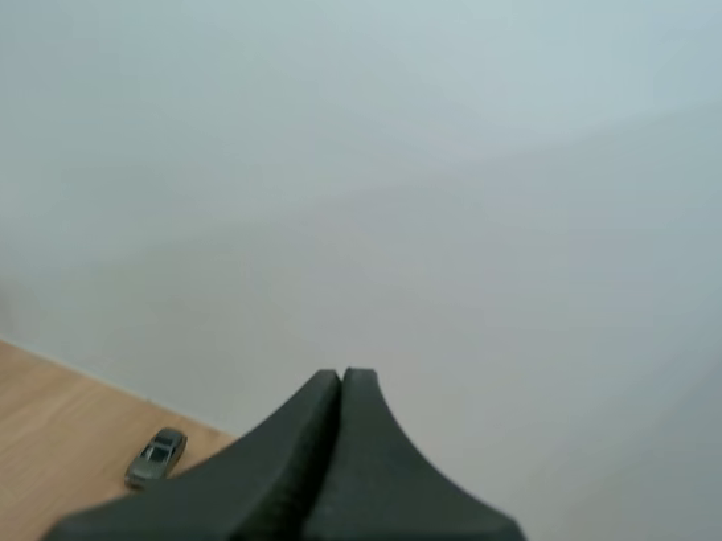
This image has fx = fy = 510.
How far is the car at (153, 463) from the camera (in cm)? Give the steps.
True size ≈ 5.5 cm
Opposite edges: (133, 487), (180, 432)
Size in the image = √((180 - 133)² + (487 - 432)²) = 72 px
Distance = focal length × true size / size in the image = 510 × 5.5 / 72 = 39.0 cm
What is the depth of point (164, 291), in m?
0.48
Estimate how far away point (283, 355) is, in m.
0.48
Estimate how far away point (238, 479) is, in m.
0.06
